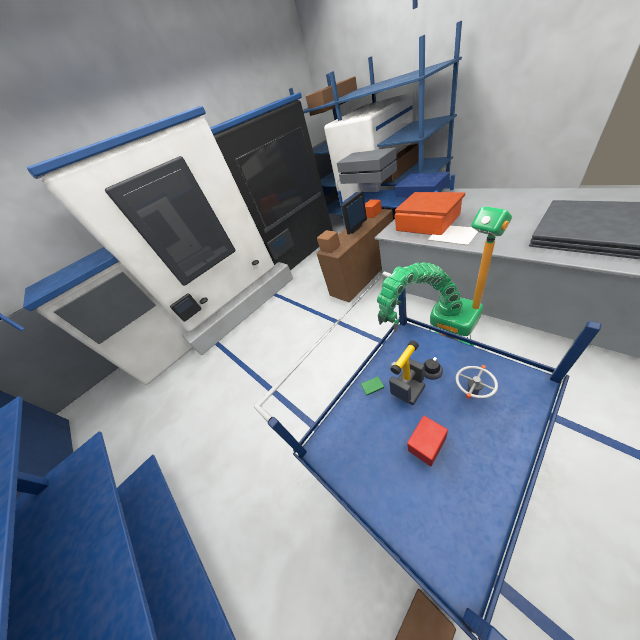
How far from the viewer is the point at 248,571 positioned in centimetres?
182.5

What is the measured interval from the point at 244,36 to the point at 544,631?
6988mm

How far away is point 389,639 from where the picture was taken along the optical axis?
1443mm

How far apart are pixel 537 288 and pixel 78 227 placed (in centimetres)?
529.3

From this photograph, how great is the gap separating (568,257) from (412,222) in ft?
4.48

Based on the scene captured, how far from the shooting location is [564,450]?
1.81m

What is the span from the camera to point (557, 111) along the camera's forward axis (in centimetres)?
308.9

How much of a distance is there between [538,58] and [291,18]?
391.9 cm

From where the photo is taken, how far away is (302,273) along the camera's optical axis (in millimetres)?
4516

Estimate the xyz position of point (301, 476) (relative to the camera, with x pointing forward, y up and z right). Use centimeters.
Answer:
(217.2, -138.6, -16.4)

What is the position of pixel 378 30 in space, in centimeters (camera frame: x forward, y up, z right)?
(369.2, 435.8, 88.1)

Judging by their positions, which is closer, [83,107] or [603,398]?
[603,398]

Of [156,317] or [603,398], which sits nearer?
[603,398]

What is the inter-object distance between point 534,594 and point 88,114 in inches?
233.41

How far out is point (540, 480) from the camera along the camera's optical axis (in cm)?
173.8

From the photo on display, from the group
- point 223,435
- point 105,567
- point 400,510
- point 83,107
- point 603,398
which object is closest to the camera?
point 400,510

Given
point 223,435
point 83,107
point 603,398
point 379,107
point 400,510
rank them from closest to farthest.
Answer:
point 400,510
point 603,398
point 223,435
point 83,107
point 379,107

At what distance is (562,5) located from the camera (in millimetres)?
2605

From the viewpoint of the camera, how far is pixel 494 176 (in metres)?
3.93

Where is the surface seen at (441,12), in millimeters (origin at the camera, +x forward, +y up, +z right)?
(3178, 3985, 1574)

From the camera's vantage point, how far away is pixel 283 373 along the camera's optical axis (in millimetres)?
3025

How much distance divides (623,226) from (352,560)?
318.3 centimetres

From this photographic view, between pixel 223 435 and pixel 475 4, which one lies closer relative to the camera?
pixel 223 435
